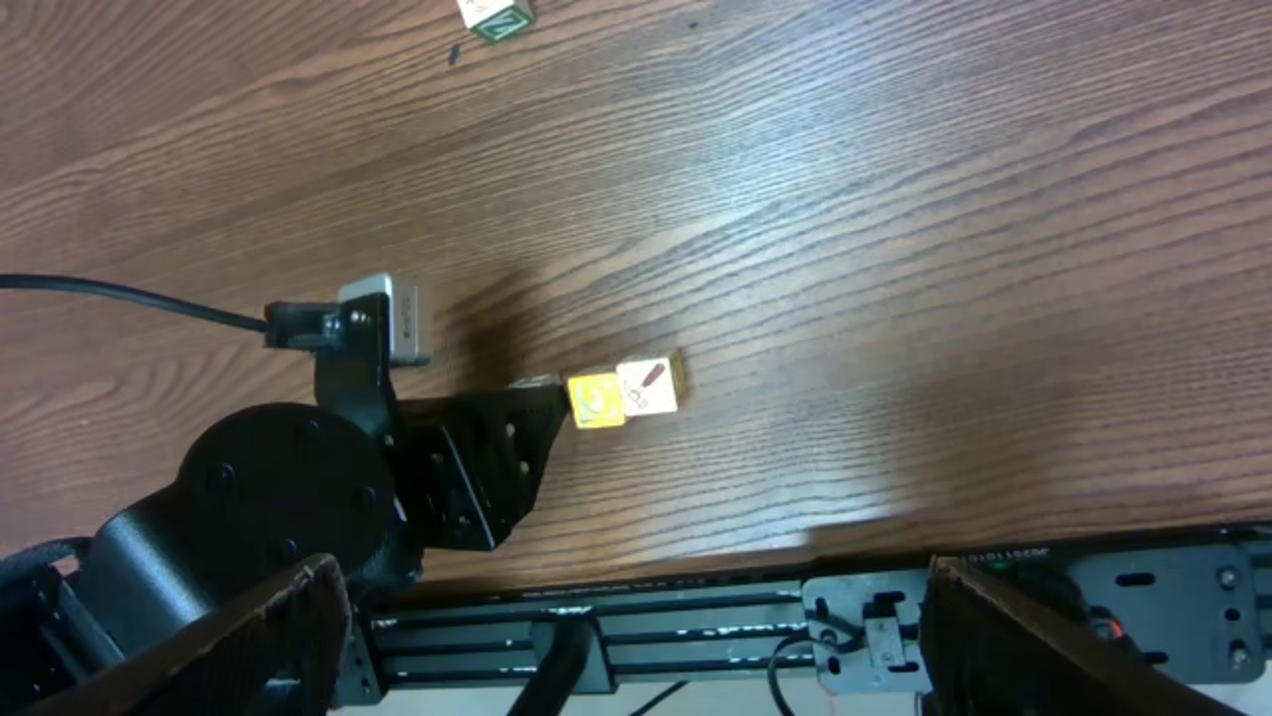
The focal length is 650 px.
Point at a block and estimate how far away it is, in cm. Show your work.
Position in the image: (593, 386)
Opposite edges: (590, 372), (602, 426)
Size in the image = √((602 - 590)² + (426 - 372)²) = 55 px
Physical size ≈ 3.2 cm
Depth = focal length × physical size / size in the image = 650 × 3.2 / 55 = 37.8 cm
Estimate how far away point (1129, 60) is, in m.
0.291
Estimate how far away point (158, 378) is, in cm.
49.7
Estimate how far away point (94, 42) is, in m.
0.458
